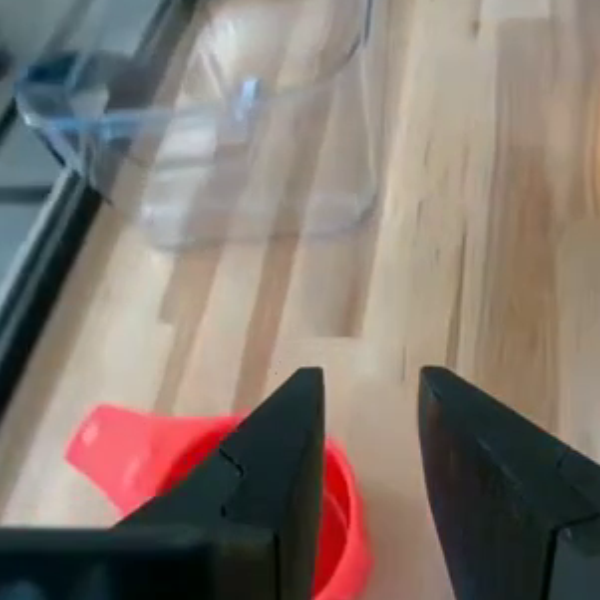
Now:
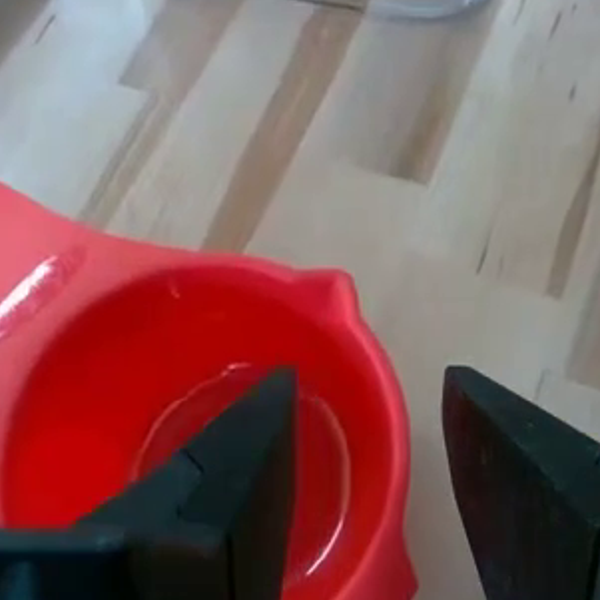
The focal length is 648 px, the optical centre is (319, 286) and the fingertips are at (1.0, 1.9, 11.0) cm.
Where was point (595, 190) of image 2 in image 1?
[462, 314]
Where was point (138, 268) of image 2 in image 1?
[196, 432]
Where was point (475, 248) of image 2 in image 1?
[396, 371]
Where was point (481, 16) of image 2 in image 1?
[371, 220]
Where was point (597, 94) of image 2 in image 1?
[452, 252]
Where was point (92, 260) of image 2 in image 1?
[171, 434]
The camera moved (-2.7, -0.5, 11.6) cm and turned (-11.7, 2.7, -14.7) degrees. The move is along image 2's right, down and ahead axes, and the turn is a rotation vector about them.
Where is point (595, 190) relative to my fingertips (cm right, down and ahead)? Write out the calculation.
Match in image 1: (462, 314)
Lens distortion: small
Without the rotation = (462, 314) rotated by (11.7, -2.7, 14.7) degrees = (437, 214)
Disparity in x = 437 - 595 = -158 px
Pixels from centre = 437 - 319 = 118 px
Depth = (focal length * move right - pixels from centre * move ahead) / disparity = (648 * (-2.7) - 118 * 11.6) / (-158) = (-1749.6 - 1368.8) / (-158) = -3118.4 / (-158) = 19.7 cm
Right of the camera = (x - centre x) * depth / focal length = (595 - 319) * 19.7 / 648 = 8.4 cm
Down from the camera = (y - centre y) * depth / focal length = (190 - 286) * 19.7 / 648 = -2.9 cm
From the fingertips = (right, down, depth) - fingertips = (8.4, -2.9, 19.7) - (1.0, 1.9, 11.0) = (7.4, -4.8, 8.7) cm
Between the fingers? no
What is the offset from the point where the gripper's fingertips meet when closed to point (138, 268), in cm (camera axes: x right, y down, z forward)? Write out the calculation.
Match in image 1: (196, 432)
Lens distortion: small, but the shift is too small to rely on once the turn is undone
Depth by eye: about 13.7 cm
Right of the camera = (x - centre x) * depth / focal length = (138 - 319) * 13.7 / 648 = -3.8 cm
Down from the camera = (y - centre y) * depth / focal length = (268 - 286) * 13.7 / 648 = -0.4 cm
From the fingertips = (right, down, depth) - fingertips = (-3.8, -0.4, 13.7) - (1.0, 1.9, 11.0) = (-4.8, -2.3, 2.7) cm
Between the fingers? no
